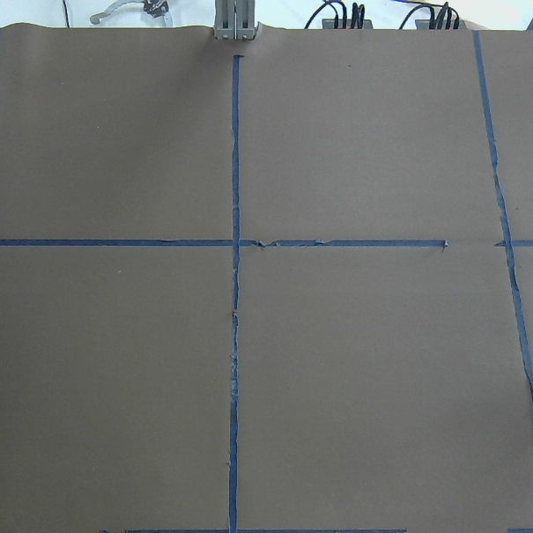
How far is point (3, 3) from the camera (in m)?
1.196
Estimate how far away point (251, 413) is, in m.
0.812
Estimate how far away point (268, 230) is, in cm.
90.7
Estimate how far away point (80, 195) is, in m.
0.927
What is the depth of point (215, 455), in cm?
78.9
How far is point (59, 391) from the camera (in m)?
0.822
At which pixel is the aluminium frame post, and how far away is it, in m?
(234, 18), 0.986 m
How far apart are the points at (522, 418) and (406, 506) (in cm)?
19.9
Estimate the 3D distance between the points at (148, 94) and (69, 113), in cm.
12.9
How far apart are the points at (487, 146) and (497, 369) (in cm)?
36.5
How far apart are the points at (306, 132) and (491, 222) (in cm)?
31.4
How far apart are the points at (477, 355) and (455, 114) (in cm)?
40.1
